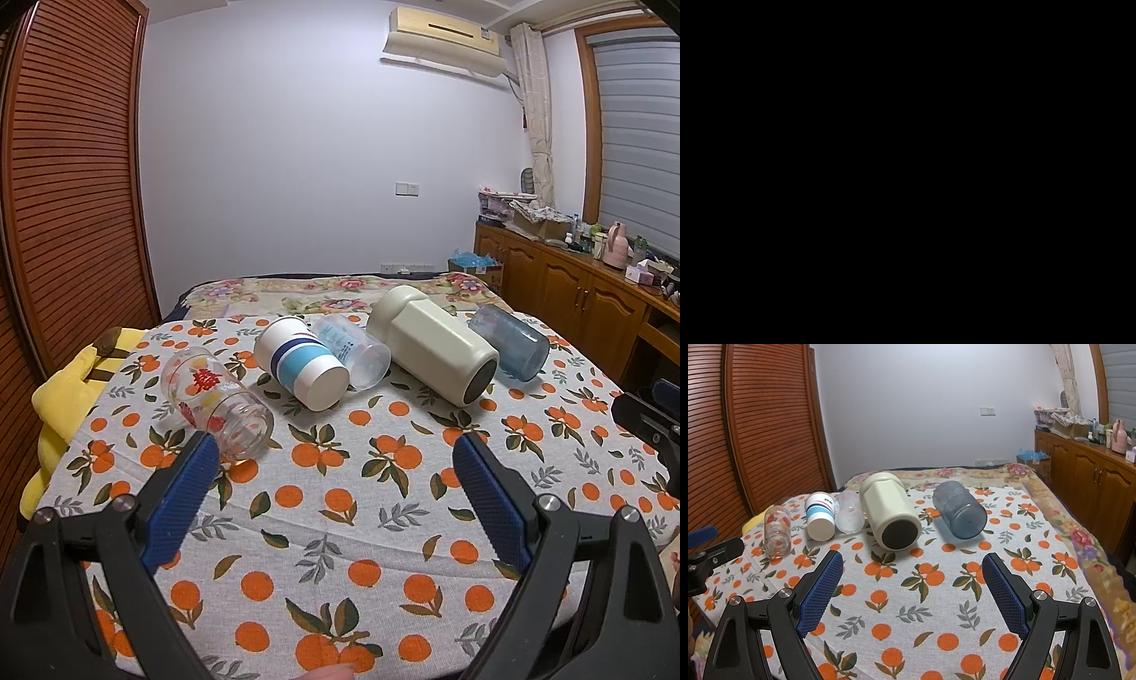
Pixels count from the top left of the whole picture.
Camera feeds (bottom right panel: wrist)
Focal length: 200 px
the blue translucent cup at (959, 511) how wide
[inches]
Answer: Roughly 2.3 in.
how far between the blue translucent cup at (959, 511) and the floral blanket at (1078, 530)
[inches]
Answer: Straight line: 27.4 in.
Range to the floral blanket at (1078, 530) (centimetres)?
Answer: Its depth is about 58.9 cm.
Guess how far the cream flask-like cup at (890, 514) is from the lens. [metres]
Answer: 0.261 m from the camera.
